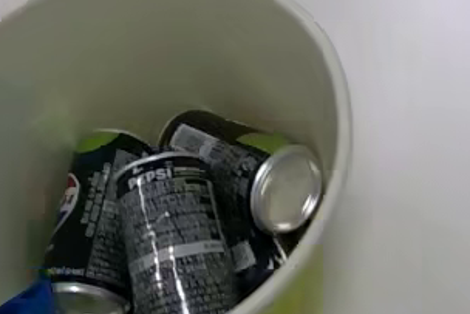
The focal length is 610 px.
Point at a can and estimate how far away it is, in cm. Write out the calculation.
Position in the image: (175, 249)
Opposite edges: (127, 256), (223, 234)
Size in the image = √((223 − 127)² + (256 − 234)²) = 98 px
True size ≈ 4.9 cm
Distance from the camera = focal length × true size ÷ size in the image = 610 × 4.9 ÷ 98 = 30.5 cm
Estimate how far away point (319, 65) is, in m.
0.293
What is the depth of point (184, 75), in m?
0.381
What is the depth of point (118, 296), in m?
0.313
